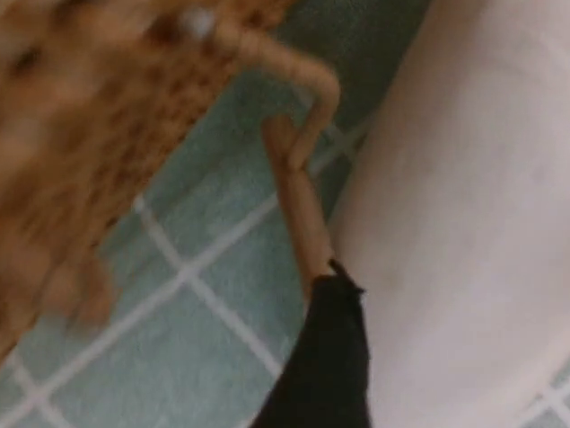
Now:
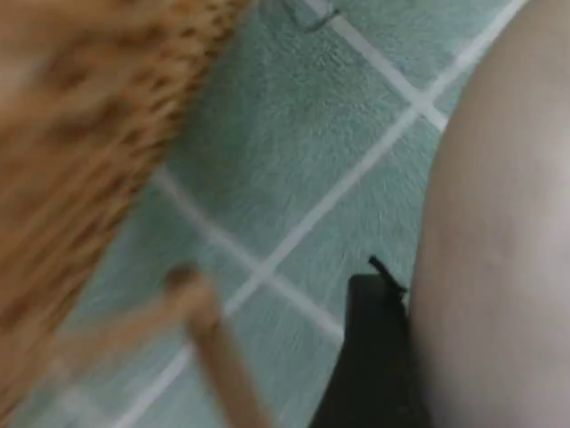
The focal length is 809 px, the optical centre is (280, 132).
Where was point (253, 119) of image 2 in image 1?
[359, 3]
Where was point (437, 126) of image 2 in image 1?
hidden
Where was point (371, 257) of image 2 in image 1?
hidden
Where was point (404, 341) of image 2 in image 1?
on the gripper
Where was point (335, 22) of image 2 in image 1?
out of view
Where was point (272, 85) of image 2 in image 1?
out of view
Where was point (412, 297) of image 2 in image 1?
on the gripper
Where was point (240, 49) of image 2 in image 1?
out of view
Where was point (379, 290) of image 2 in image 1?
on the gripper
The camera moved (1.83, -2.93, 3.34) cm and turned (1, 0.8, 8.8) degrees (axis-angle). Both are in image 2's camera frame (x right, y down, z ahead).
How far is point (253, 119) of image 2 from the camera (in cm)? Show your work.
Same point in image 1: (359, 3)
Lens distortion: small
With the camera's turn undone = (359, 3) rotated by (-1, -0.8, -8.8) degrees = (328, 8)
Disparity in y = 8 - 119 = -111 px
Pixels from centre = 8 - 132 = -124 px
Depth = (focal length * move down - pixels from centre * move ahead) / disparity = (809 * (-2.93) - (-124) * 3.34) / (-111) = (-2370.37 - (-414.16)) / (-111) = -1956.21 / (-111) = 17.6 cm
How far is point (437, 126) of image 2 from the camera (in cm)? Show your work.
Same point in image 1: hidden, so can't triangulate
Estimated depth: about 17.5 cm
